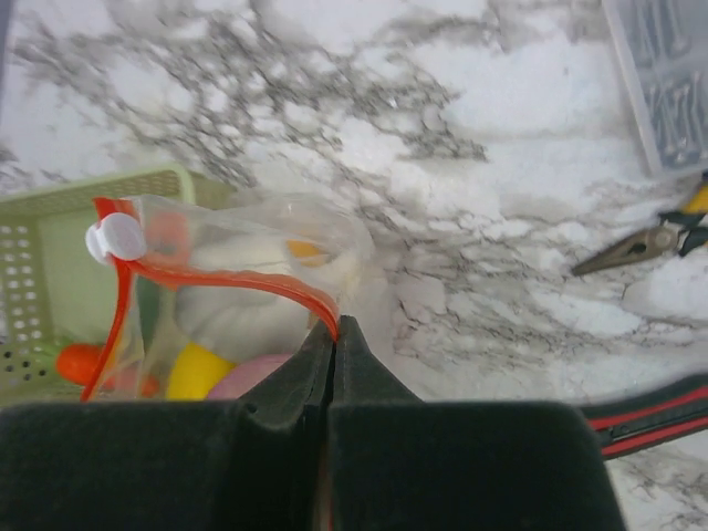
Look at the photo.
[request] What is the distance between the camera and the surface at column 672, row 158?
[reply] 26.7 cm
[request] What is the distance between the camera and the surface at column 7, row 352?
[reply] 45.3 cm
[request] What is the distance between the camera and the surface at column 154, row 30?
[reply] 42.5 cm
